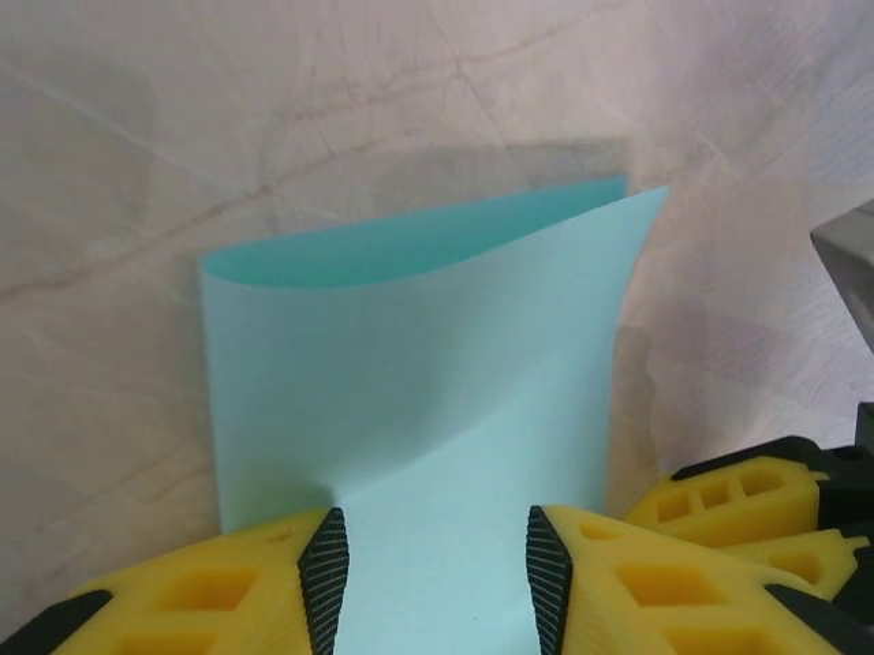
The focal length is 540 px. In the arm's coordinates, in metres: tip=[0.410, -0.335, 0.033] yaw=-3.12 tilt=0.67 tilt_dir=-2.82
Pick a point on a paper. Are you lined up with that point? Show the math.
Paper: pixel (411, 365)
Going straight down, the gripper lands at: (400, 504)
Gap right in the picture ~ 0.002 m
Gap up in the picture ~ 0.028 m
Picture right, in the arm's axes = (cos(yaw), sin(yaw)) = (cos(-3.12), sin(-3.12)) = (-1.000, -0.022)
Picture up, in the arm's axes = (-sin(yaw), cos(yaw)) = (0.022, -1.000)
Move = gap right * picture right + gap up * picture up = 0.002 * (-1.000, -0.022) + 0.028 * (0.022, -1.000) = (-0.001, -0.028) m
Target = tip + move = (0.410, -0.335) + (-0.001, -0.028) = (0.409, -0.363) m
Length of the move = sqrt((-0.001)**2 + (-0.028)**2) = 0.028 m
Lined up (within 0.02 m)? 0.028 >= 0.02, so no
